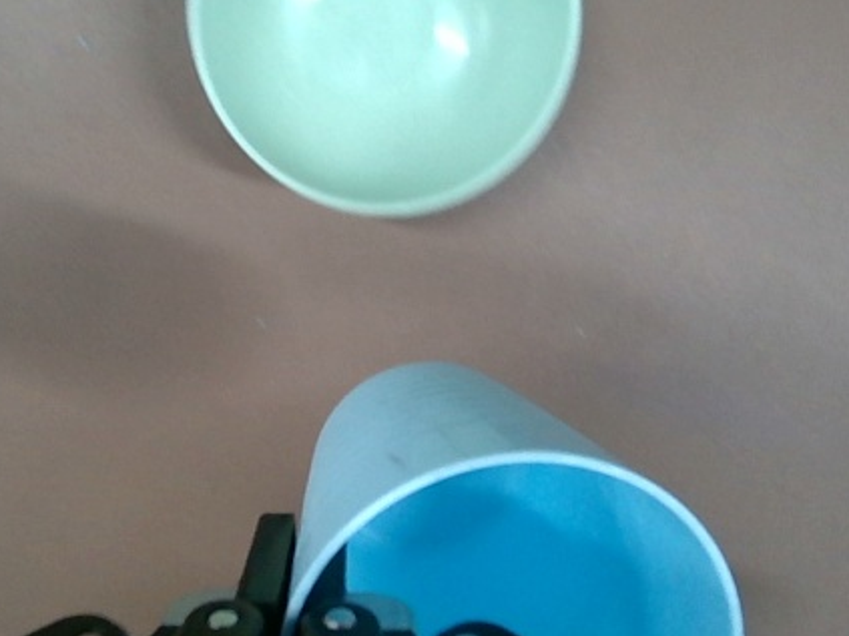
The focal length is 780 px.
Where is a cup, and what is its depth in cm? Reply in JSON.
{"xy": [470, 508], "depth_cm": 21.4}
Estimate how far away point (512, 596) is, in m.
0.191
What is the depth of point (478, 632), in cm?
11.2
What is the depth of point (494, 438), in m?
0.130
